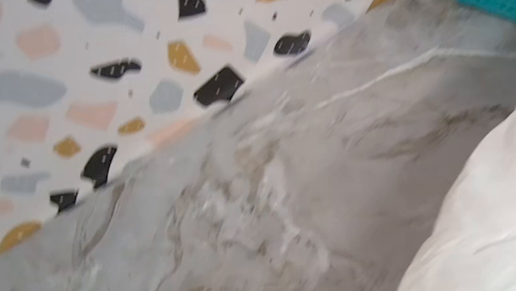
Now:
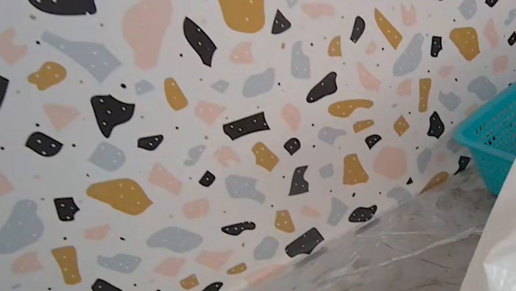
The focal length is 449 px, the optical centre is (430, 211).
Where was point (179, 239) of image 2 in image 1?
[28, 89]
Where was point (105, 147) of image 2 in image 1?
out of view
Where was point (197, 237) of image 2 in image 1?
[56, 85]
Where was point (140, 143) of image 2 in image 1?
out of view
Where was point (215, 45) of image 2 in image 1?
out of view
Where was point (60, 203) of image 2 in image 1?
out of view
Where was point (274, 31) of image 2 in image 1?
out of view
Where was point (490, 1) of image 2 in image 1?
out of view
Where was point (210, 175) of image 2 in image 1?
out of view
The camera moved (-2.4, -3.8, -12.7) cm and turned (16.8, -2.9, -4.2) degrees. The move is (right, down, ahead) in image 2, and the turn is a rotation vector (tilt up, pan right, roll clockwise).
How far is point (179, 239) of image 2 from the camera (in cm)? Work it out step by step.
In image 1: (28, 89)
Lens distortion: small, but non-square pixels can throw off triangulation
Estimated depth ≈ 58.4 cm
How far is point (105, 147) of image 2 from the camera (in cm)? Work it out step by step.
In image 1: out of view, so can't triangulate
Estimated depth ≈ 49.5 cm
